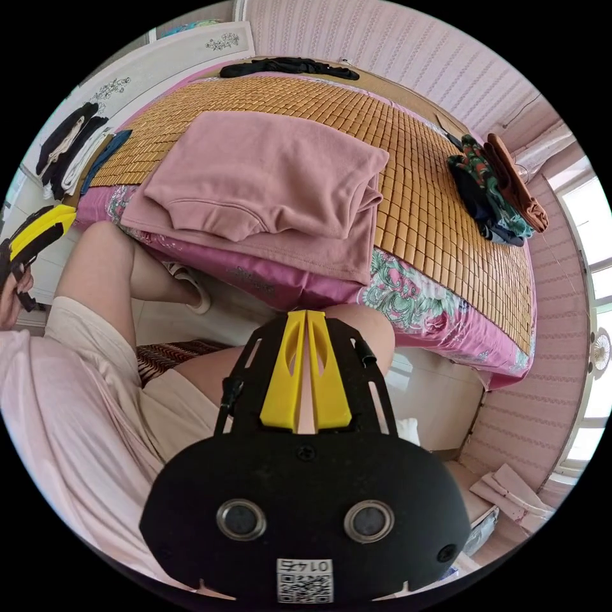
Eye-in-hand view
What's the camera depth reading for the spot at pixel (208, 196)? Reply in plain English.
I'd say 214 millimeters.
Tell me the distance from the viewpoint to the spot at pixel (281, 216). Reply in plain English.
About 213 millimeters.
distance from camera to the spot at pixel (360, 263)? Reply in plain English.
It's about 250 millimeters away.
